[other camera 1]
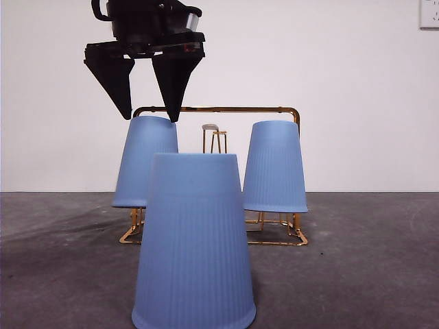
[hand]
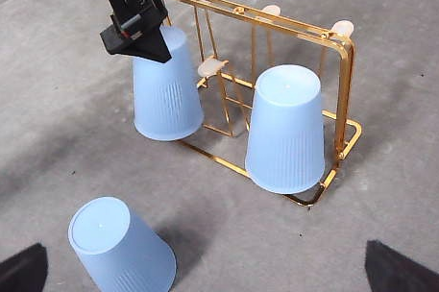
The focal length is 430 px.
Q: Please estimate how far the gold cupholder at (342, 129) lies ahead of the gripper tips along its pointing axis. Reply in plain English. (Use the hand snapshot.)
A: Looks like 306 millimeters.
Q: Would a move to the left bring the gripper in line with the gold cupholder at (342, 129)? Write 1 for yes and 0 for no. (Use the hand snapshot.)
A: 0
